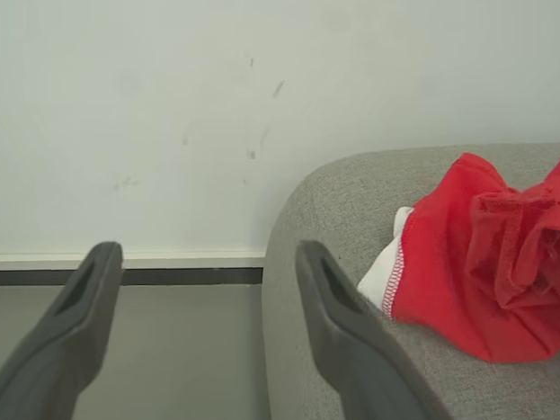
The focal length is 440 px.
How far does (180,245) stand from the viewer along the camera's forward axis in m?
0.679

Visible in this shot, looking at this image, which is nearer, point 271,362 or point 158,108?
point 271,362

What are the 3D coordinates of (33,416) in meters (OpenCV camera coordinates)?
(-0.038, 0.032, 0.061)

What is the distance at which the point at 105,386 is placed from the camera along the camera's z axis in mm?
574

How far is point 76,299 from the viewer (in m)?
0.086

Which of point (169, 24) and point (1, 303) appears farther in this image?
point (1, 303)

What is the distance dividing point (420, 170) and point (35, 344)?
390mm

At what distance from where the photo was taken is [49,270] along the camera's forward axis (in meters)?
0.690

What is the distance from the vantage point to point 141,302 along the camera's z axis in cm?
69.5

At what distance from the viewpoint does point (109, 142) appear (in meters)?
0.569

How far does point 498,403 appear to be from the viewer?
239 millimetres

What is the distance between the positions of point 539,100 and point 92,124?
560 millimetres

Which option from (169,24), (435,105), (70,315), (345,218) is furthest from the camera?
(435,105)

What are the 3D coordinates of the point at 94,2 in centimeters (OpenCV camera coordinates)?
(-20.4, -23.0, 47.1)

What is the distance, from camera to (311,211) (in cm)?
41.8

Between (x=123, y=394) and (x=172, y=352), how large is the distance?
9.2 centimetres

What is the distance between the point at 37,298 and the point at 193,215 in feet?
1.027

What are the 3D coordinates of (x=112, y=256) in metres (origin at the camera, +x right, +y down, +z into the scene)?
(-0.039, 0.011, 0.097)

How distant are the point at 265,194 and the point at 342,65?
200 millimetres

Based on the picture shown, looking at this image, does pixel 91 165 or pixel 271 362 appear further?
pixel 91 165

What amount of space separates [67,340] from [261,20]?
484 millimetres

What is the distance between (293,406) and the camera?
33.0 cm

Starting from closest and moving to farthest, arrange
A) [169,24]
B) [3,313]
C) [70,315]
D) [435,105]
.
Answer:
[70,315] < [169,24] < [435,105] < [3,313]
